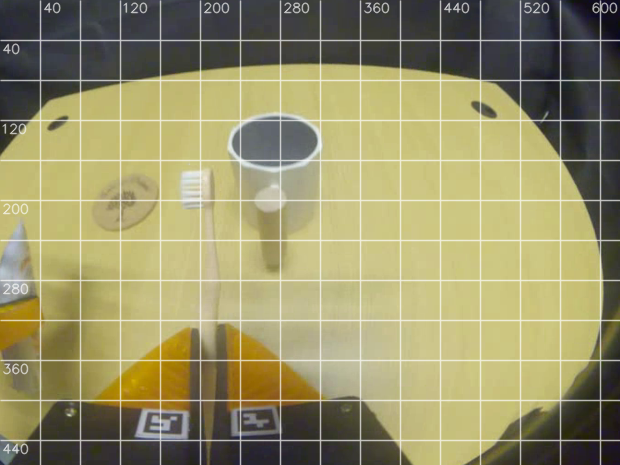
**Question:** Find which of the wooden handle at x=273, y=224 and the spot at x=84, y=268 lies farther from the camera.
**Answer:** Comparing how far the wooden handle at x=273, y=224 and the spot at x=84, y=268 are from the camera, the farther is the spot at x=84, y=268.

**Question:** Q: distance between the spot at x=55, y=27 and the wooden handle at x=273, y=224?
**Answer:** The distance from the spot at x=55, y=27 to the wooden handle at x=273, y=224 is 85.3 cm.

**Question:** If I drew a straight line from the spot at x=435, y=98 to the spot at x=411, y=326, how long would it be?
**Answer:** The 3D distance between the spot at x=435, y=98 and the spot at x=411, y=326 comes to 44.7 cm.

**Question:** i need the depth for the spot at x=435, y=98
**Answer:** Relative to the camera, the spot at x=435, y=98 sits at a depth of 46.5 cm.

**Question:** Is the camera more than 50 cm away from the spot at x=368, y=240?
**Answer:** No

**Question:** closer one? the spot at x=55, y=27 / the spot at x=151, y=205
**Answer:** In this photo, of the spot at x=55, y=27 and the spot at x=151, y=205, the one closer to the camera is the spot at x=151, y=205.

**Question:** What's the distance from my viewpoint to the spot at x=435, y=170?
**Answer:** From the viewpoint of this photo, the spot at x=435, y=170 is 35.7 cm away.

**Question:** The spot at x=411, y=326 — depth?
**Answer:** Seen from the camera, the spot at x=411, y=326 lies at a depth of 24.5 cm.

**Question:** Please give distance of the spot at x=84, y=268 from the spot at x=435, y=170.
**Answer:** Taking depth into account, the spot at x=84, y=268 and the spot at x=435, y=170 are 44.3 cm apart.

